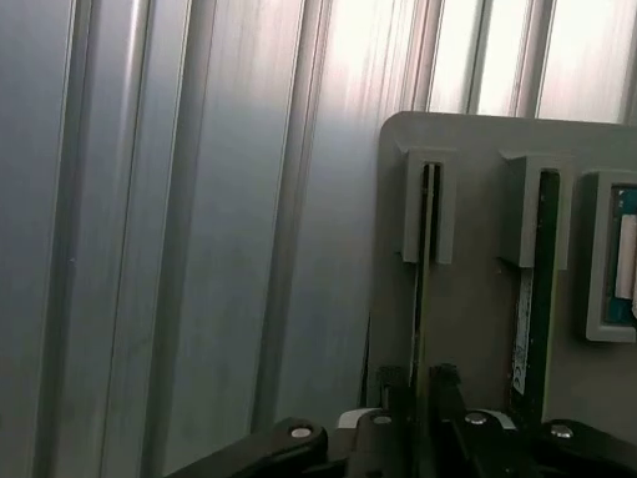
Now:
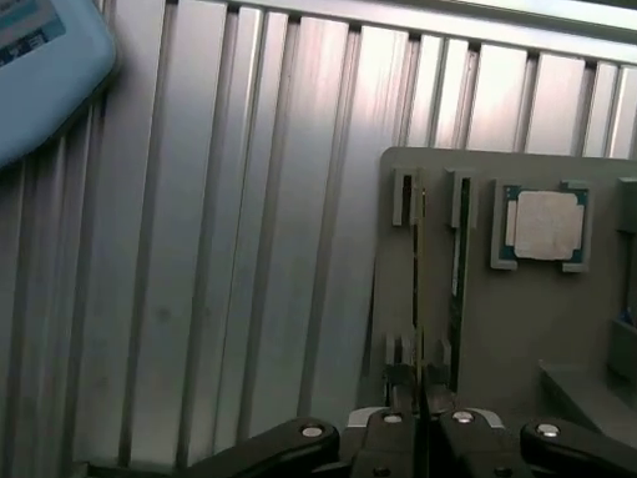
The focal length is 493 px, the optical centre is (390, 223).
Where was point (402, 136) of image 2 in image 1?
[418, 93]
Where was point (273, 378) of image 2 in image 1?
out of view
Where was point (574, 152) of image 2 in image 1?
out of view
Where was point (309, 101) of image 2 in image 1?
[249, 31]
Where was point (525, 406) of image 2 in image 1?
out of view
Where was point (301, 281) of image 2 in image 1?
[235, 357]
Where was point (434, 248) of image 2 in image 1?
[478, 301]
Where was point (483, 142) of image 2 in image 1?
[565, 107]
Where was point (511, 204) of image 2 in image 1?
[628, 219]
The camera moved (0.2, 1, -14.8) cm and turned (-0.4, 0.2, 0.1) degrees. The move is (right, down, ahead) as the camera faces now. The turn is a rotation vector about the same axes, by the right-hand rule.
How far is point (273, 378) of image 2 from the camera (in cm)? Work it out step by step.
Same point in image 1: out of view, so can't triangulate
Estimated depth ≈ 33.5 cm
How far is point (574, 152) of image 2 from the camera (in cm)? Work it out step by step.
Same point in image 1: out of view, so can't triangulate
Estimated depth ≈ 33.4 cm
